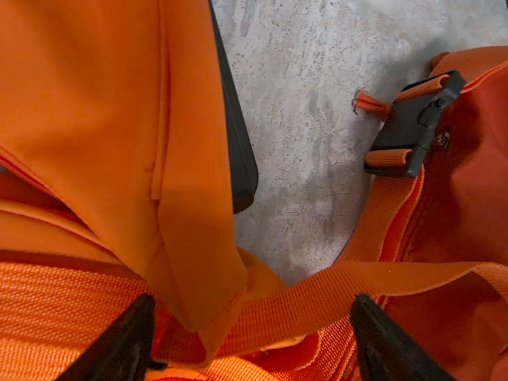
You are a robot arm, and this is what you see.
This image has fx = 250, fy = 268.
In this wrist-cam shot, is the bag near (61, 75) right of the fingers? Return a boolean. False
Wrist camera view: which way, up or down, to aim the gripper at the bag? Up
How far forward of the tool tip is the bag, along the tool axis in meters? 0.048m
